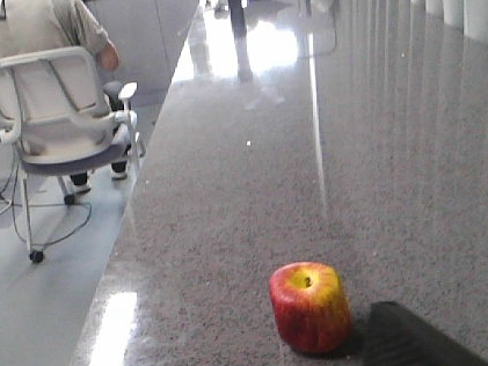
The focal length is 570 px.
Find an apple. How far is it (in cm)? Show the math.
Pixel: (307, 297)
Edge pixels: (300, 262), (320, 352)
Span in pixels = sqrt((320 - 300)^2 + (352 - 262)^2) = 92 px
Real span: about 7.7 cm
Depth = focal length * real span / span in pixels = 570 * 7.7 / 92 = 47.7 cm
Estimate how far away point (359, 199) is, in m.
0.720
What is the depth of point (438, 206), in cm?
66.9
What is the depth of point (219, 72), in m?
1.394
